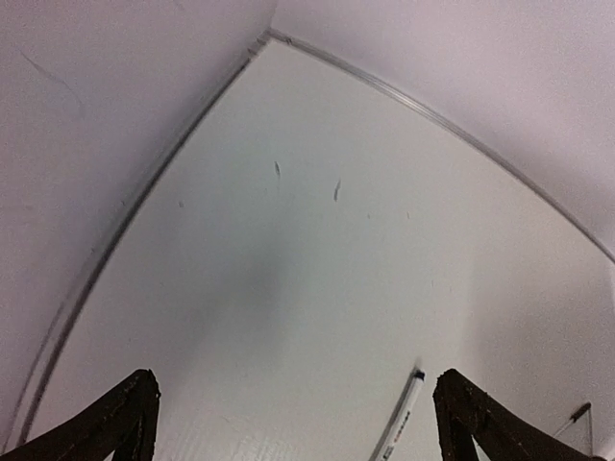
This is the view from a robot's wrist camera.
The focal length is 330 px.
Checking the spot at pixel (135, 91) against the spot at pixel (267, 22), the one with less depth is the spot at pixel (135, 91).
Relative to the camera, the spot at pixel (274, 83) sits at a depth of 14.4 inches.
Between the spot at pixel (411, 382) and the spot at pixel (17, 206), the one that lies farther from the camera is the spot at pixel (411, 382).
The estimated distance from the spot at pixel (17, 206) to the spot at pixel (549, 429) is 22.5 inches.
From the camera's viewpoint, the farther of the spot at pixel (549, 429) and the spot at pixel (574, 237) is the spot at pixel (574, 237).
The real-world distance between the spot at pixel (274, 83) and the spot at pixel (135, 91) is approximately 7.8 inches.
